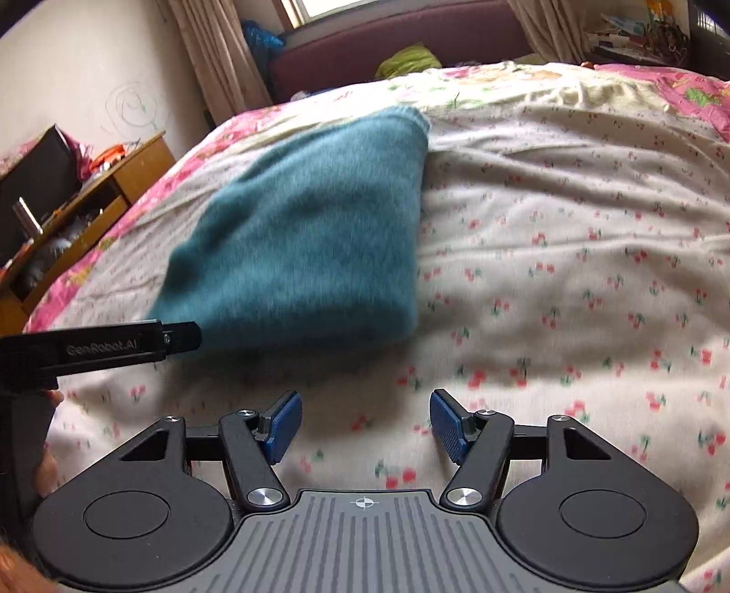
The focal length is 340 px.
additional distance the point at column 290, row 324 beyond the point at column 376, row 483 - 4.8 cm
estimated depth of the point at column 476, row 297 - 20.4 cm
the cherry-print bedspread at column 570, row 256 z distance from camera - 19.9 cm
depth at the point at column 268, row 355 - 23.3 cm
